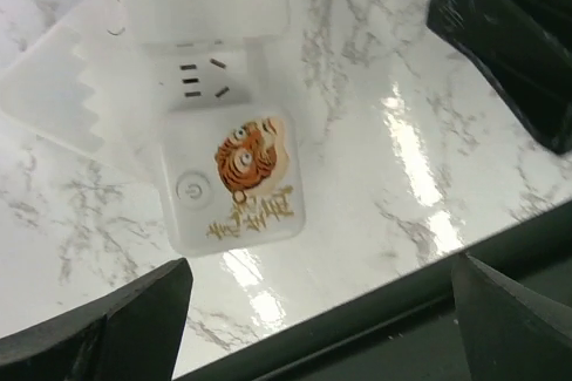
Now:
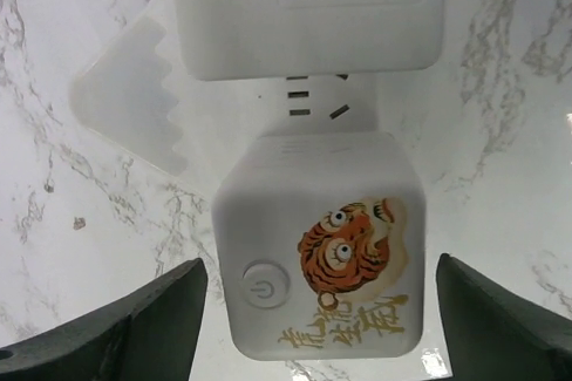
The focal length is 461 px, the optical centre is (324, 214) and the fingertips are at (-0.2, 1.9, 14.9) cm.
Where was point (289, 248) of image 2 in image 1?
[208, 159]
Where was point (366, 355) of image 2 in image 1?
[270, 239]
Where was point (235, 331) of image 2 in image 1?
[173, 233]
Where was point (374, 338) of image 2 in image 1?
[274, 222]
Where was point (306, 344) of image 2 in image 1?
[227, 234]
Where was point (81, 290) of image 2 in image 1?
out of view
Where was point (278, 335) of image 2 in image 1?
[206, 230]
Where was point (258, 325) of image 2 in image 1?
[191, 224]
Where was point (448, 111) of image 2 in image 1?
[298, 95]
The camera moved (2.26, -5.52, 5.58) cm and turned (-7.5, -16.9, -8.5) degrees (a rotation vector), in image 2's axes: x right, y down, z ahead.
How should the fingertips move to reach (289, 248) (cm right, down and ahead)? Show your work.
In image 1: (208, 159)
Lens distortion: small
With the camera's turn undone = (208, 159) rotated by (7.5, 16.9, 8.5) degrees = (359, 92)
Disparity in y = 92 - 248 = -156 px
Pixels from centre = 92 - 214 = -122 px
Depth = (focal length * move down - pixels from centre * move ahead) / disparity = (461 * (-5.52) - (-122) * 5.58) / (-156) = (-2544.72 - (-680.76)) / (-156) = -1863.96 / (-156) = 11.9 cm
Right of the camera = (x - centre x) * depth / focal length = (289 - 324) * 11.9 / 461 = -0.9 cm
Down from the camera = (y - centre y) * depth / focal length = (248 - 214) * 11.9 / 461 = 0.9 cm
From the fingertips = (right, down, depth) - fingertips = (-0.9, 0.9, 11.9) - (-0.2, 1.9, 14.9) = (-0.7, -1.0, -3.0) cm
Between the fingers? no
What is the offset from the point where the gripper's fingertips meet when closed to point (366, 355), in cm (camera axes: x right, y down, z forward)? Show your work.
In image 1: (270, 239)
Lens distortion: small
With the camera's turn undone = (270, 239) rotated by (7.5, 16.9, 8.5) degrees = (408, 180)
Disparity in y = 180 - 355 = -175 px
Pixels from centre = 180 - 214 = -34 px
Depth = (focal length * move down - pixels from centre * move ahead) / disparity = (461 * (-5.52) - (-34) * 5.58) / (-175) = (-2544.72 - (-189.72)) / (-175) = -2355 / (-175) = 13.5 cm
Right of the camera = (x - centre x) * depth / focal length = (366 - 324) * 13.5 / 461 = 1.2 cm
Down from the camera = (y - centre y) * depth / focal length = (355 - 214) * 13.5 / 461 = 4.1 cm
From the fingertips = (right, down, depth) - fingertips = (1.2, 4.1, 13.5) - (-0.2, 1.9, 14.9) = (1.4, 2.2, -1.4) cm
Between the fingers? maybe
